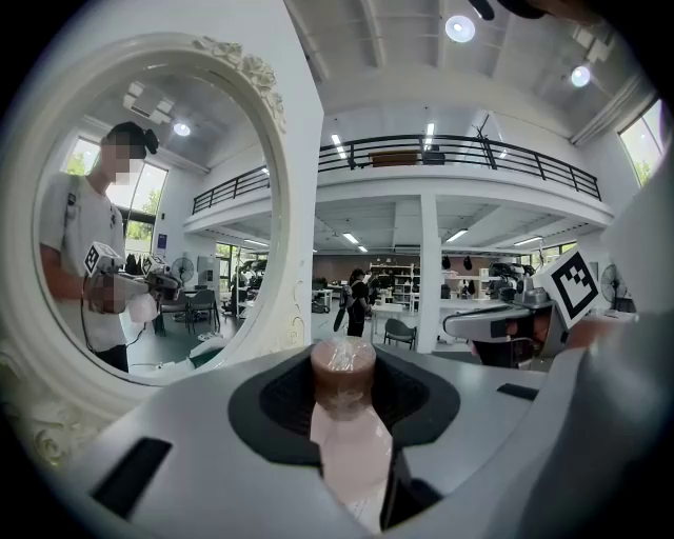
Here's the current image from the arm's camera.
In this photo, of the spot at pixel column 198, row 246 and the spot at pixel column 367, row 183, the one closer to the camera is the spot at pixel column 367, row 183.
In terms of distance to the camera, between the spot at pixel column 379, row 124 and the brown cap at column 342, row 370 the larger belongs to the spot at pixel column 379, row 124.
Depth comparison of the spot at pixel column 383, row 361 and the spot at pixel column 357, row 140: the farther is the spot at pixel column 357, row 140.
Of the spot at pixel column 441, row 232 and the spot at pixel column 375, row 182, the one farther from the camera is the spot at pixel column 441, row 232.
